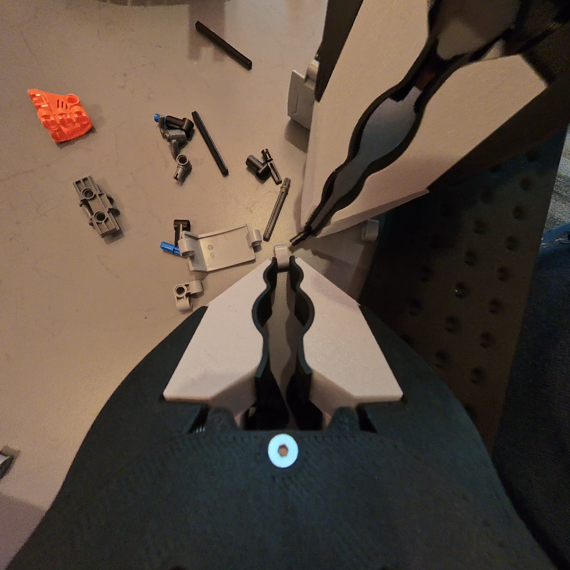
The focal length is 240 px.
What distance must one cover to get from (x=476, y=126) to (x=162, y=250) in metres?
0.161

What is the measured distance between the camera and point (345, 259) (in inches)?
6.28

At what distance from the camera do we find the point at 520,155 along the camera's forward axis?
15.8cm

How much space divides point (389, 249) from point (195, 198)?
12.8 centimetres

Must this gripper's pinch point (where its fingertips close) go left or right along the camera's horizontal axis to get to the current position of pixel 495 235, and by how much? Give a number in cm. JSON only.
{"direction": "right", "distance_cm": 13.1}

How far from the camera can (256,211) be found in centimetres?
15.8

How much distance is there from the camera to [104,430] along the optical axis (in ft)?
0.184

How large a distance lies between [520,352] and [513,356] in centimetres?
1.3

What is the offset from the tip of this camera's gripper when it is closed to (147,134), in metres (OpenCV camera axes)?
(-0.090, -0.083, 0.005)

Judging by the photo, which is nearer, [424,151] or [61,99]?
[424,151]

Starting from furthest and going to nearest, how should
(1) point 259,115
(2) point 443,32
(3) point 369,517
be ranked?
1. (1) point 259,115
2. (2) point 443,32
3. (3) point 369,517

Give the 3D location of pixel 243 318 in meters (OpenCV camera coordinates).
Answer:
(-0.015, 0.013, 0.088)

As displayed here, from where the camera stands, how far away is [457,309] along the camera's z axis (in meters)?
0.140

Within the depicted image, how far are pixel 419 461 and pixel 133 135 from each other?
21.2cm

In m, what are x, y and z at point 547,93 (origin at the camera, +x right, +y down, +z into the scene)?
(0.080, -0.058, 0.073)

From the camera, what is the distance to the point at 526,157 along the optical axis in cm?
15.9

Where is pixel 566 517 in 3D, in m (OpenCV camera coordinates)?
(0.153, 0.127, 0.131)

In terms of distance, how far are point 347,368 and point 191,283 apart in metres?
0.104

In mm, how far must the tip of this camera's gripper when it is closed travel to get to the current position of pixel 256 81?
132

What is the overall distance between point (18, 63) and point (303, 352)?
25.4 centimetres

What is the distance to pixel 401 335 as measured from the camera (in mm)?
135

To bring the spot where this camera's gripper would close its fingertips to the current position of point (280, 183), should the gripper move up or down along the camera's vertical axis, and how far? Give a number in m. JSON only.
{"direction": "up", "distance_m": 0.053}

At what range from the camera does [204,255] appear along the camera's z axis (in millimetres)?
148

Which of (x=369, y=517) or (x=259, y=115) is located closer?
(x=369, y=517)

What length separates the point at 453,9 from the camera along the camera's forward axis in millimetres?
82

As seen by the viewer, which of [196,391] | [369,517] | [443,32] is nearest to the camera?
[369,517]

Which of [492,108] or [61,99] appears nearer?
[492,108]
